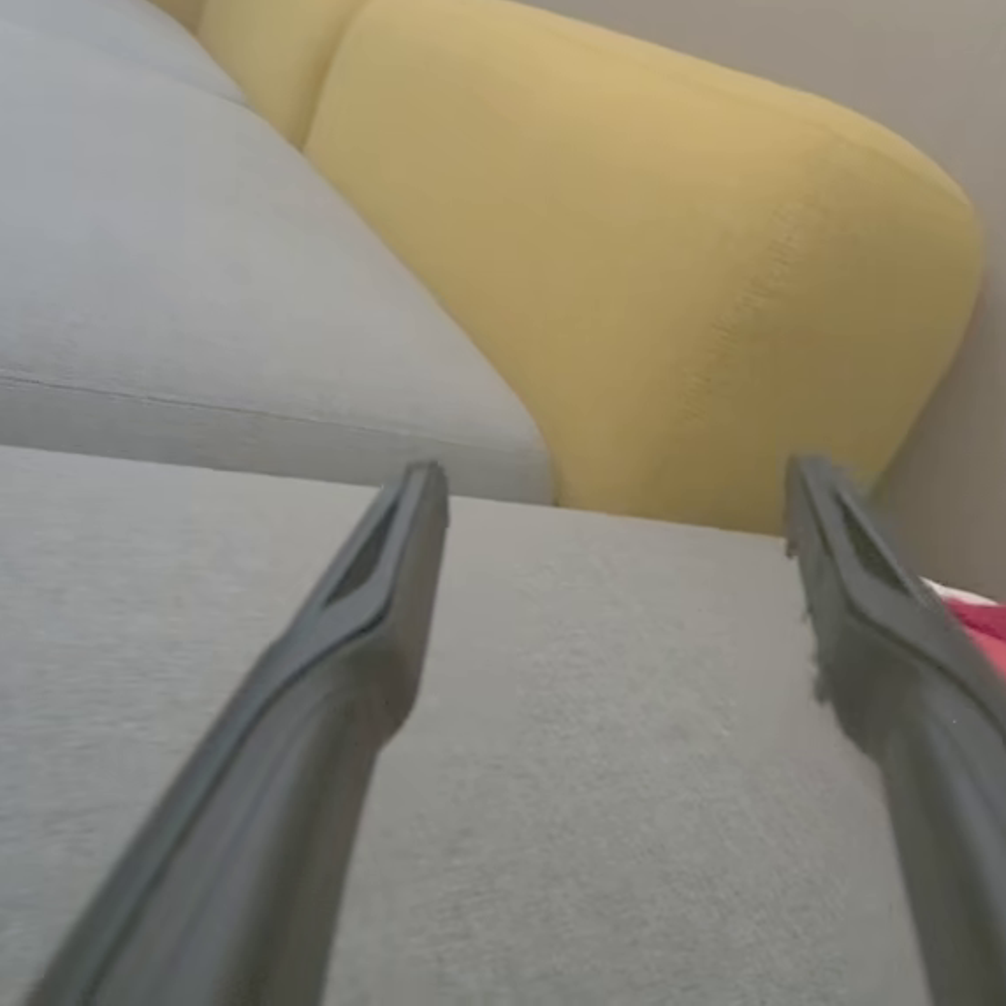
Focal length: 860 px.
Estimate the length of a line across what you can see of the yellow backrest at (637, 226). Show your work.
Real size ~ 41.3 cm
Endpoints: (558, 483), (690, 58)
Apparent size = sqrt((690 - 558)**2 + (483 - 58)**2) = 445 px
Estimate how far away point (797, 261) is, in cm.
65.5
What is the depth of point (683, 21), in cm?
125.6
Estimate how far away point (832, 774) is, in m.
0.353
